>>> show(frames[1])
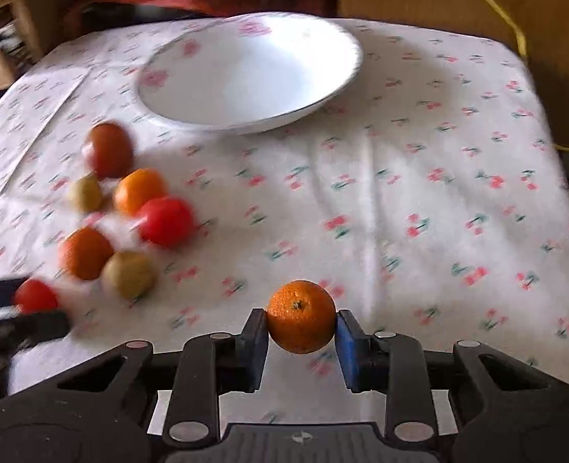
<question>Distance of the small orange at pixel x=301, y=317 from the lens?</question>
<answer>0.142 metres</answer>
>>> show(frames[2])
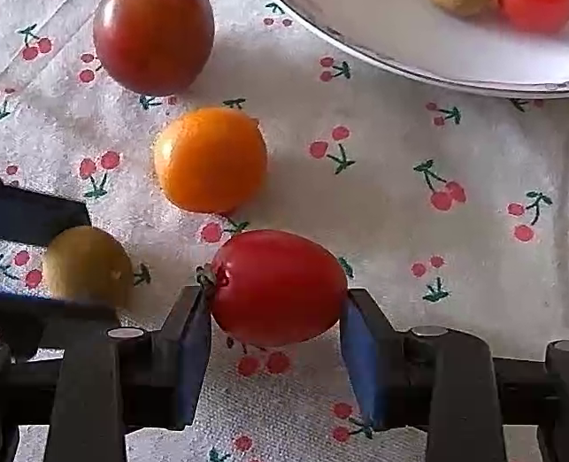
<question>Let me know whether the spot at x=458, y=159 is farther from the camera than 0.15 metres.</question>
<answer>yes</answer>
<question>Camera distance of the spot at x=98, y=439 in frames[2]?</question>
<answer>0.073 metres</answer>
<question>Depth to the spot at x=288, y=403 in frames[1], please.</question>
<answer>0.162 metres</answer>
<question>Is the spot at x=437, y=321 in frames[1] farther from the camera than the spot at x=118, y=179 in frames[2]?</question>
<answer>no</answer>
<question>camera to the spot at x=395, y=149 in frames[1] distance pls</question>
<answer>0.249 metres</answer>
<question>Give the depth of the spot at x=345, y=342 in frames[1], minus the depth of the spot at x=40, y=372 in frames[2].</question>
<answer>0.022 metres</answer>
